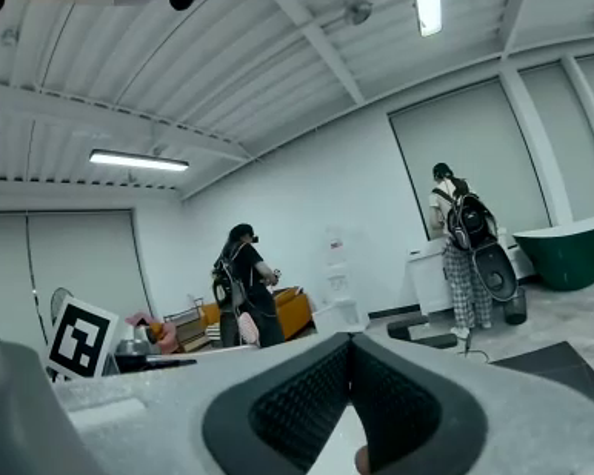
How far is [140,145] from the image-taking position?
263.0cm

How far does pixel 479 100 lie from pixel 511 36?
866 mm

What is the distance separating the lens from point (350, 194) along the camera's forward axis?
2857mm

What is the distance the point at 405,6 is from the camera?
126.5cm

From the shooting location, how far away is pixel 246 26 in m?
1.410

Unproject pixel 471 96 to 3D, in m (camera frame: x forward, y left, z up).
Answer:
(2.013, -2.055, 1.744)

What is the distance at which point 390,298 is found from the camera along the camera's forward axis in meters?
2.686

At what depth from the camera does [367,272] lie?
2818 mm

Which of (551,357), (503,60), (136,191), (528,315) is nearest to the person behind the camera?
(551,357)

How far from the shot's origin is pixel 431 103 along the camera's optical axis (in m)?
2.282

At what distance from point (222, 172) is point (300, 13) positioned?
9.362ft

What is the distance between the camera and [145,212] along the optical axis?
3873 mm

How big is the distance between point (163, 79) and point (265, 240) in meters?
2.425

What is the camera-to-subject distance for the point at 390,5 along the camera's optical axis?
126.3 cm

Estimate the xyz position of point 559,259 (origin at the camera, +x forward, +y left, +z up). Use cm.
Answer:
(126.1, -228.3, -25.3)

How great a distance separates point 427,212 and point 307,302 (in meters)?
1.998

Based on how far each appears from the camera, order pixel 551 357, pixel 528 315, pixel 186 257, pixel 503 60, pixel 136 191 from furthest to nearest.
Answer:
pixel 186 257
pixel 136 191
pixel 503 60
pixel 528 315
pixel 551 357

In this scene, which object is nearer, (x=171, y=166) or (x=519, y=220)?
(x=519, y=220)

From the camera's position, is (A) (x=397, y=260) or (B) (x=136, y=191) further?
(B) (x=136, y=191)

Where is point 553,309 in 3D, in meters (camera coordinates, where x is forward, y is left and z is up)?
(1.188, -2.078, -0.681)

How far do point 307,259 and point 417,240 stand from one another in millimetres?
1500

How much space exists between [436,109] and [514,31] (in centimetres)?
129.1

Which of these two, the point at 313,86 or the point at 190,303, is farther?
the point at 190,303
